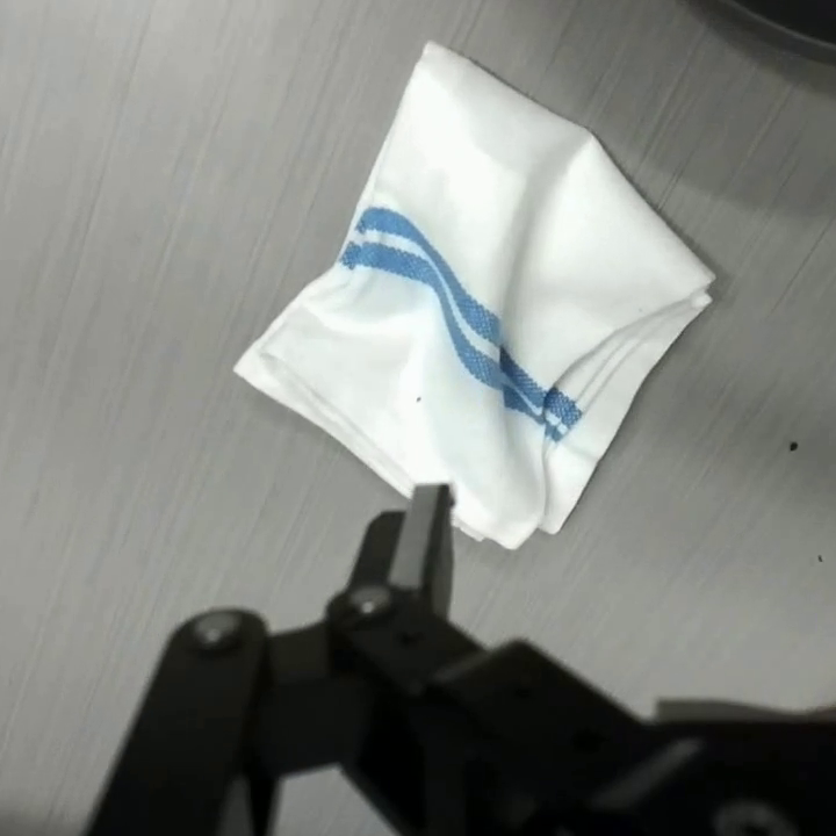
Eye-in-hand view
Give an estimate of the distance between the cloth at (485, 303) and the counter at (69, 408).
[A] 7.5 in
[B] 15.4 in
[A] 7.5 in
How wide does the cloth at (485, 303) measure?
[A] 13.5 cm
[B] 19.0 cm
[A] 13.5 cm
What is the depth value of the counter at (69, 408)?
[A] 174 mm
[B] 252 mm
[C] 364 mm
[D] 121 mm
[C] 364 mm
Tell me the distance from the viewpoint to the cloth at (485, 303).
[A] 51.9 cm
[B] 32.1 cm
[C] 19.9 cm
[B] 32.1 cm
